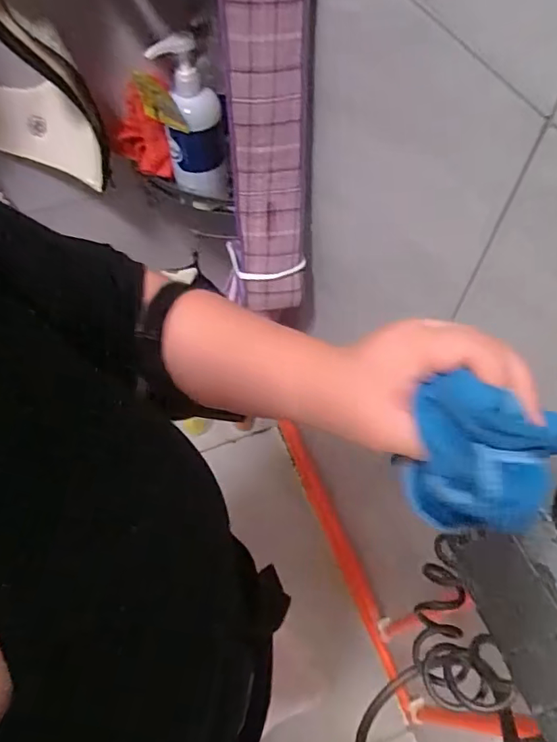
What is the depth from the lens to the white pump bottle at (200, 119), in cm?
64.9
